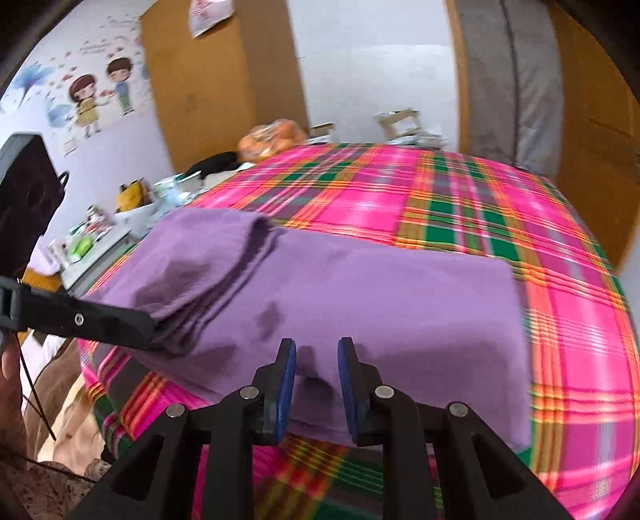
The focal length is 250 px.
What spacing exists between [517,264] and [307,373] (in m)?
0.224

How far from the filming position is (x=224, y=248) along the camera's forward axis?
8.38 inches

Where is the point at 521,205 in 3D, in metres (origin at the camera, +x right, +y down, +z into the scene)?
(0.320, -0.120, 0.273)

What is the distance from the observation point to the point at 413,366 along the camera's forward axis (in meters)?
0.119

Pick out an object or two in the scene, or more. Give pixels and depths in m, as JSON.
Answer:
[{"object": "garment", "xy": [380, 303], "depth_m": 0.153}, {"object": "cluttered side shelf", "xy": [132, 199], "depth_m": 0.980}, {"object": "plaid cloth", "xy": [459, 199], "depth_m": 0.297}]

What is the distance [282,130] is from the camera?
81.3 cm

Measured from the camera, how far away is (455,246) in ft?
0.715

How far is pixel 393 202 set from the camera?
12.04 inches

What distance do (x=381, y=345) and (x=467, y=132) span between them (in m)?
1.484

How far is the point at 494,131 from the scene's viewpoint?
1.071 m

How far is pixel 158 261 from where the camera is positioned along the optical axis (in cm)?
25.2

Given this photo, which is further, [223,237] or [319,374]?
[223,237]

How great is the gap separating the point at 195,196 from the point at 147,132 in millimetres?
1089

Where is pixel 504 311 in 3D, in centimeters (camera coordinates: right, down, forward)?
(12.6, 2.0, 13.0)

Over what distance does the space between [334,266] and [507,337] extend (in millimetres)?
137

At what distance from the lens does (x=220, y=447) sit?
0.052 m

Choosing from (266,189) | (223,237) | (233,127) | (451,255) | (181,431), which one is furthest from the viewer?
(233,127)

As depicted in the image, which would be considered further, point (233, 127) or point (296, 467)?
point (233, 127)
